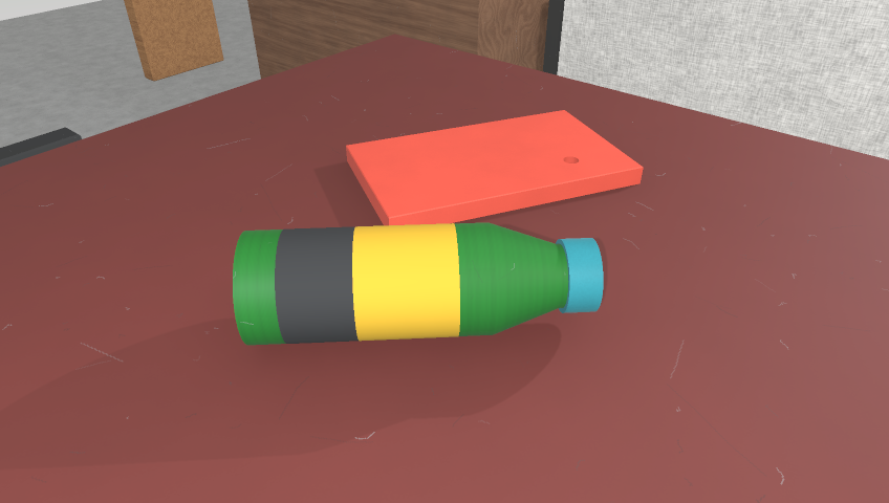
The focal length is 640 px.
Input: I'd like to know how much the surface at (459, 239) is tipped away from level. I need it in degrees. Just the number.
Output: 10
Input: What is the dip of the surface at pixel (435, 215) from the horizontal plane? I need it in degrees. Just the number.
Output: 89
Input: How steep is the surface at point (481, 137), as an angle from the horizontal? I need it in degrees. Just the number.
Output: 0
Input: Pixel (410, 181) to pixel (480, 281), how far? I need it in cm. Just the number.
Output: 12.7
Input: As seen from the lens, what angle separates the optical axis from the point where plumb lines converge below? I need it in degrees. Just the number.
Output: 55
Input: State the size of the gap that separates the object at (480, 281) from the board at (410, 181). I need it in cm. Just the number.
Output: 4.6
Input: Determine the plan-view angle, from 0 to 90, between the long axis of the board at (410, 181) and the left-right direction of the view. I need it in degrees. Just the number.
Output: 21
